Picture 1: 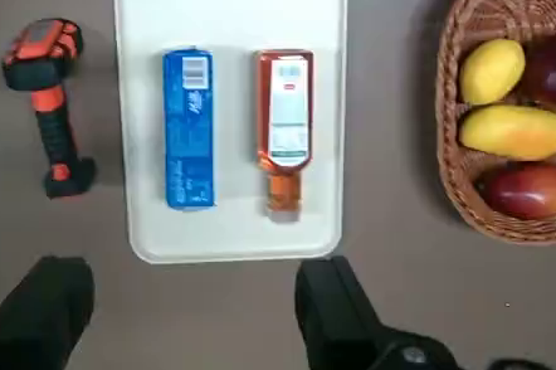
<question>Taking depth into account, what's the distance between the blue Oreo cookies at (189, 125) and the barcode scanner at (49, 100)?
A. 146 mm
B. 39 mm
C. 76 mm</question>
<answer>A.</answer>
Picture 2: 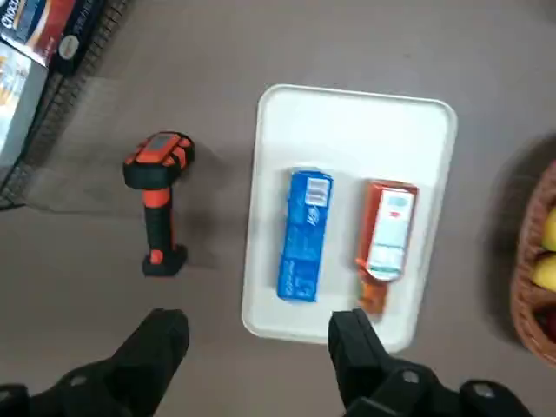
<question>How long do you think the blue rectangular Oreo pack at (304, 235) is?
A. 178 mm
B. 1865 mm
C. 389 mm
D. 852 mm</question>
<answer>A.</answer>
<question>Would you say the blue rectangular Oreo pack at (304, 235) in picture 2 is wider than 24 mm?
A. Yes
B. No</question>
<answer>A.</answer>
